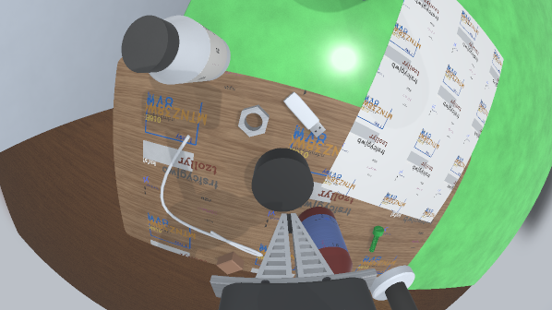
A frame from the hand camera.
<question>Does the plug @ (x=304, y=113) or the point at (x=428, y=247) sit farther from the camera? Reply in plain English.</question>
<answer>For the plug @ (x=304, y=113) versus the point at (x=428, y=247), the deeper object is the point at (x=428, y=247).</answer>
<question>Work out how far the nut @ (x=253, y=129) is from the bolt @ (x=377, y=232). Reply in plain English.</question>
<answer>The estimated distance from the bolt @ (x=377, y=232) to the nut @ (x=253, y=129) is 20.5 centimeters.</answer>
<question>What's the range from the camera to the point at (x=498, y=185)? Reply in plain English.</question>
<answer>The point at (x=498, y=185) has a depth from the camera of 24.3 centimeters.</answer>
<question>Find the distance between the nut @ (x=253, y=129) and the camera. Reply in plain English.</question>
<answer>The camera sees the nut @ (x=253, y=129) at a depth of 19.7 centimeters.</answer>
